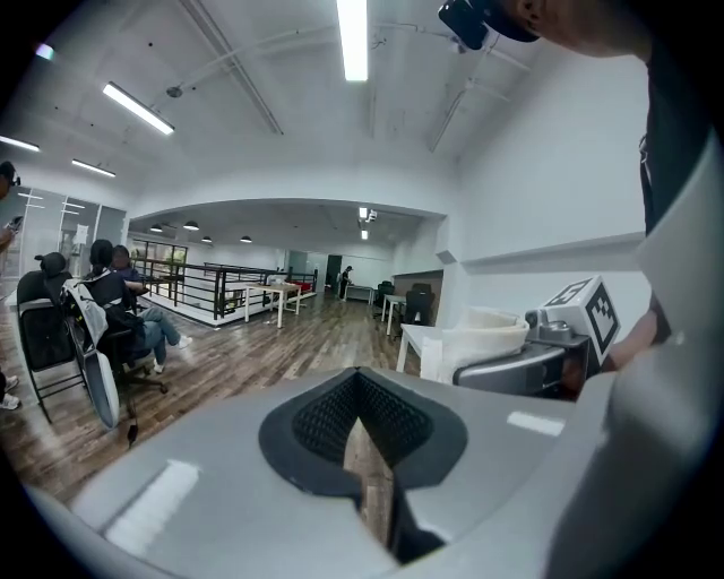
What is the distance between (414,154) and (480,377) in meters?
2.976

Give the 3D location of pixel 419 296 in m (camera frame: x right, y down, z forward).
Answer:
(1.095, 0.186, 2.841)

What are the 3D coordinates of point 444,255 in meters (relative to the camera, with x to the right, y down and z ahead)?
(1.250, -0.441, 2.239)

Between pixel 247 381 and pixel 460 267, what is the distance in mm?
2795

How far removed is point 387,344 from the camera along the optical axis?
9.645ft

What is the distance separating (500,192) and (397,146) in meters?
1.680

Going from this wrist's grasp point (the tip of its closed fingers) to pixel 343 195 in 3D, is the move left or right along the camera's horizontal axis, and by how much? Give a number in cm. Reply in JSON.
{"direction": "left", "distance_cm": 17.8}

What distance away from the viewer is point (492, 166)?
51.55 inches

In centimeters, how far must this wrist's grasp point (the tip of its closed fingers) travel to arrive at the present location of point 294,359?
223.5

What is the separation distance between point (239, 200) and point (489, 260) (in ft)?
11.964

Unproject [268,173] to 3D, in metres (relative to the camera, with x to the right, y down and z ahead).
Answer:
(-1.389, -1.805, 2.273)

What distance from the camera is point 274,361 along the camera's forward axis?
185.5 cm

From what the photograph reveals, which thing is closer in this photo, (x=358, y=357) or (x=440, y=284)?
(x=358, y=357)

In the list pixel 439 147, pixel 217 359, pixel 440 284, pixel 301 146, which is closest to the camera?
pixel 217 359

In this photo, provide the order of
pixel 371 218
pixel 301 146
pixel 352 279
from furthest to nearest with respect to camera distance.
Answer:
1. pixel 352 279
2. pixel 371 218
3. pixel 301 146

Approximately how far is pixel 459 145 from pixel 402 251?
4.114 metres

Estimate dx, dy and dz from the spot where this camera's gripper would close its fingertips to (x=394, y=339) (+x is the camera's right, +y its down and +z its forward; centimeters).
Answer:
(74.3, 99.6, 308.7)

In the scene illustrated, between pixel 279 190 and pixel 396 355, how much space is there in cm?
308.2

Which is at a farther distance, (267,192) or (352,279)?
(352,279)

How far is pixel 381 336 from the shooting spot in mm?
3354

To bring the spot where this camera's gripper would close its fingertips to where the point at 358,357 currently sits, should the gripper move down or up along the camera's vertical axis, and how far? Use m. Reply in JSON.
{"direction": "down", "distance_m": 0.960}

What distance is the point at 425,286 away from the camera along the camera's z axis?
9.297ft

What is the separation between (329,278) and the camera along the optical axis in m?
6.379

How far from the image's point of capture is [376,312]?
5628 millimetres

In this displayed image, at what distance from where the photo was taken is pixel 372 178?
7.159 ft

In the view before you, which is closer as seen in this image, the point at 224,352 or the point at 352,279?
the point at 224,352

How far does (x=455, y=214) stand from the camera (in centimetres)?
205.2
